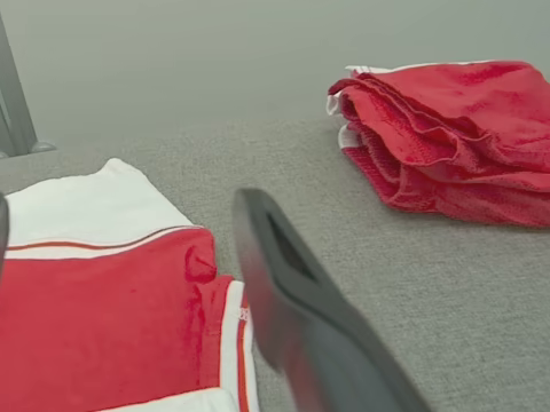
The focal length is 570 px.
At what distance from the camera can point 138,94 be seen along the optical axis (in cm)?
76.0

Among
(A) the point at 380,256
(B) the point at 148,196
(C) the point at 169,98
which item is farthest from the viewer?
(C) the point at 169,98

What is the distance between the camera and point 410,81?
16.11 inches

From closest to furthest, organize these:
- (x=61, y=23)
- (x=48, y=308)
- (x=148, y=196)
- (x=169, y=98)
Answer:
1. (x=48, y=308)
2. (x=148, y=196)
3. (x=61, y=23)
4. (x=169, y=98)

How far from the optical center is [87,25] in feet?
2.273

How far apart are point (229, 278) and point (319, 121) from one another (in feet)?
0.698

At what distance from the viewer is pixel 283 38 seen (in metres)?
0.767

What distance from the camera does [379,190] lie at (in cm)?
36.6

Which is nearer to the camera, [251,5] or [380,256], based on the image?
[380,256]

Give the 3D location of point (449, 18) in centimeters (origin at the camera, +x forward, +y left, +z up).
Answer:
(80.9, -21.9, 24.3)

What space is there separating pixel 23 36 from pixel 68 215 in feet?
1.437

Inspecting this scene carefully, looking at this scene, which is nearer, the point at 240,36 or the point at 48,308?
the point at 48,308

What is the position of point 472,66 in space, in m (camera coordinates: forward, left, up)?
(0.451, -0.135, 0.100)

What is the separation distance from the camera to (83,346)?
0.267m

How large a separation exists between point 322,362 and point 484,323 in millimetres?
229

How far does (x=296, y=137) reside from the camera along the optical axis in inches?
17.71

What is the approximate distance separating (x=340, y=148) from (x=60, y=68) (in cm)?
45.4

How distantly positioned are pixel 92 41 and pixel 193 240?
0.492m

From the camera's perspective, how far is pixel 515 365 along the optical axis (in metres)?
0.274

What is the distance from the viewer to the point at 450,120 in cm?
33.2

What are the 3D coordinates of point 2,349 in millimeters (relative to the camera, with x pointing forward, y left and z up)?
(267, 134, -75)

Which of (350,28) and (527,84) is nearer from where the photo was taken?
(527,84)

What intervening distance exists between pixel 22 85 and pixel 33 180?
1.224ft
